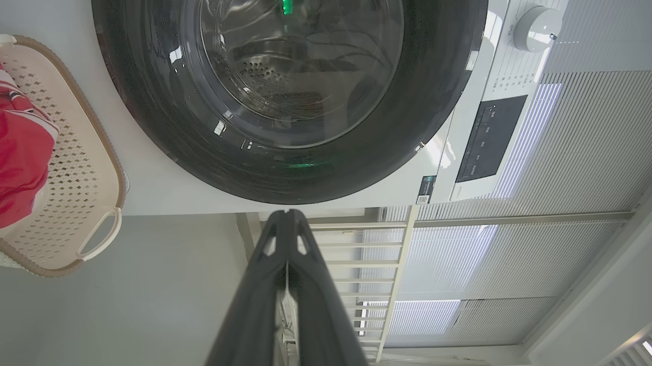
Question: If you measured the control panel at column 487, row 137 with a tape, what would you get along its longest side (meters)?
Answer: 0.152 meters

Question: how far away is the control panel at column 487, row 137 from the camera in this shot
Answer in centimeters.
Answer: 47.5 centimeters

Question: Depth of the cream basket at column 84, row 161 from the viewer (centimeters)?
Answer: 50.3 centimeters

